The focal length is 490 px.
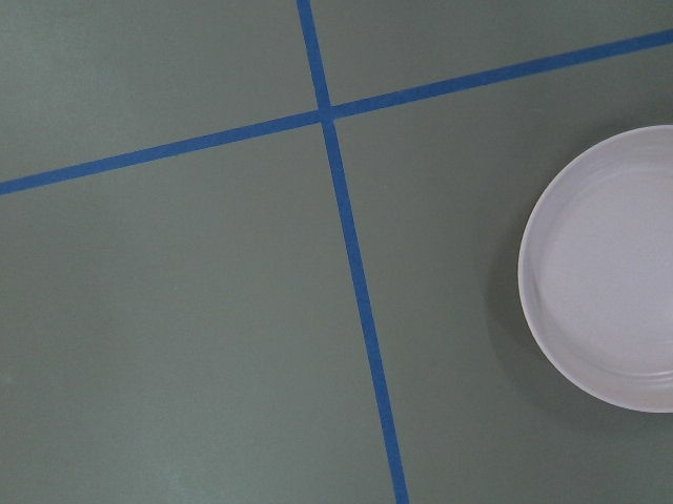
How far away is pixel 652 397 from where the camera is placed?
13.89 inches

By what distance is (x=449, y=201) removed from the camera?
14.71 inches

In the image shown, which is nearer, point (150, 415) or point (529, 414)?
point (529, 414)

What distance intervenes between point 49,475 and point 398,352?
311 mm

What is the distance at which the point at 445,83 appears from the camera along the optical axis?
370 mm

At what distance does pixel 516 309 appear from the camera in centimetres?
37.3

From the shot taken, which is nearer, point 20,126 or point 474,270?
point 474,270

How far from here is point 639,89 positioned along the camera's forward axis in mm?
358

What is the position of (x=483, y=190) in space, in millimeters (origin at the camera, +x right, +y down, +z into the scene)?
(111, -49, 371)

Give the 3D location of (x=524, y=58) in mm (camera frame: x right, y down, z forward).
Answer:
(140, -147, 364)

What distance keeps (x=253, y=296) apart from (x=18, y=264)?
0.201 meters

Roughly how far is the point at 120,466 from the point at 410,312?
0.272 m

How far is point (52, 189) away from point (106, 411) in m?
0.188

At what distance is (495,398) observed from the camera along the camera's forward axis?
37.7cm

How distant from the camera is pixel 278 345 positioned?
0.389 meters

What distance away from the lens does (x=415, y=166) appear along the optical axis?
0.375 metres

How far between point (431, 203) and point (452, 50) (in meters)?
0.115

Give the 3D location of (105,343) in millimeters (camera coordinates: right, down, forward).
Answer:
(-190, 73, 401)

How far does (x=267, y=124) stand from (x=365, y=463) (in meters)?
0.279

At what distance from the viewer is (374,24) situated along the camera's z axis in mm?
373
